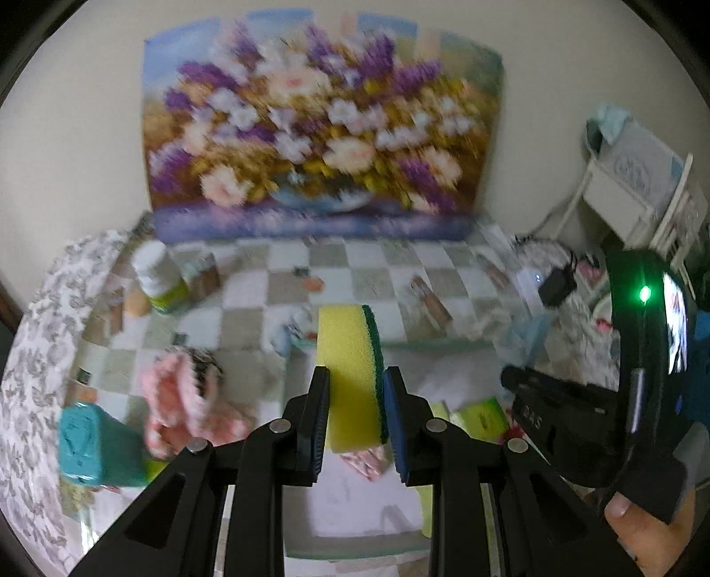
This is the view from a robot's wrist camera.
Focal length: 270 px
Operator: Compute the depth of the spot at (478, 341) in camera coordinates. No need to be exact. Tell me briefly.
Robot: The spot at (478, 341) sits 34 centimeters from the camera.
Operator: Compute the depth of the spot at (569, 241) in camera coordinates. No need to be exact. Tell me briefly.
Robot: The spot at (569, 241) sits 65 centimeters from the camera.
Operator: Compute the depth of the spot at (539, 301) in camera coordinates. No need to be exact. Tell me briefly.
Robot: The spot at (539, 301) sits 40 centimeters from the camera.
